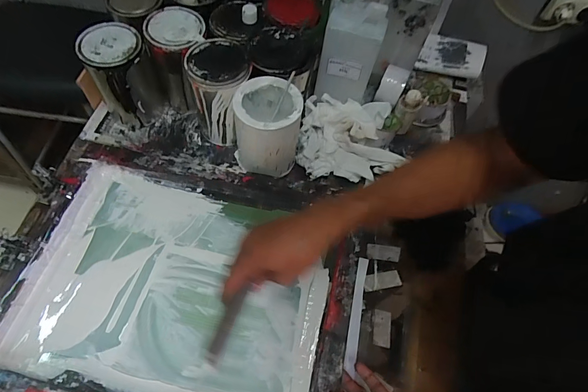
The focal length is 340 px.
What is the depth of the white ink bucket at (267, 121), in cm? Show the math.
Edges: (268, 76), (268, 176)
Real span ~ 17.6 cm
Span in pixels = 176 - 76 = 100 px
Distance from the camera = focal length * real span / span in pixels = 340 * 17.6 / 100 = 59.8 cm
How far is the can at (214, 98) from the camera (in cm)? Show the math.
Edges: (234, 41), (211, 142)
Real span ~ 18.8 cm
Span in pixels = sqrt((234 - 211)**2 + (142 - 41)**2) = 104 px
Distance from the camera = focal length * real span / span in pixels = 340 * 18.8 / 104 = 61.5 cm
